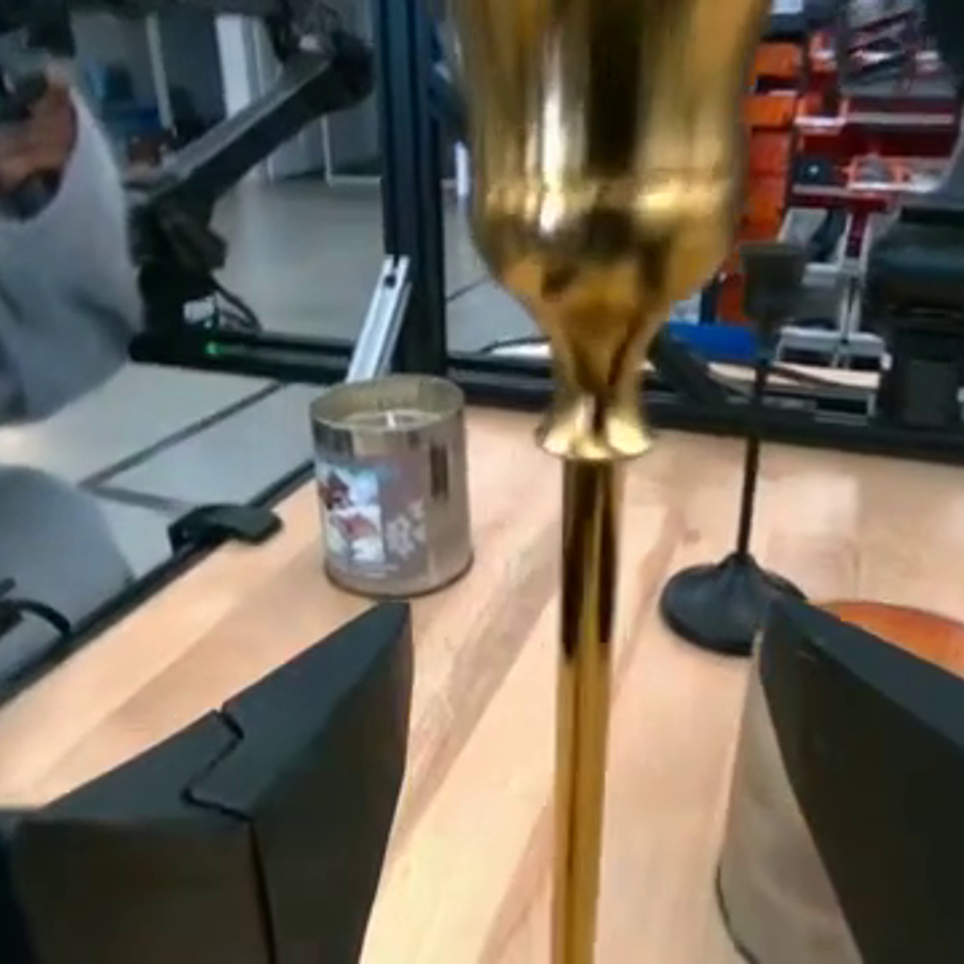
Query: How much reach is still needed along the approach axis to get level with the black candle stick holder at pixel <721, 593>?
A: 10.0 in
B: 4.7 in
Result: A
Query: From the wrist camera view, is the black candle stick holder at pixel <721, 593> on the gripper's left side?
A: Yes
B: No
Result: B
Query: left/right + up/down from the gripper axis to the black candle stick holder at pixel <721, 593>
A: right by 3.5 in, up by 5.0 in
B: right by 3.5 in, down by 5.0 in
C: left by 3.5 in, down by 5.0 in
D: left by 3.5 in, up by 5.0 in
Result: B
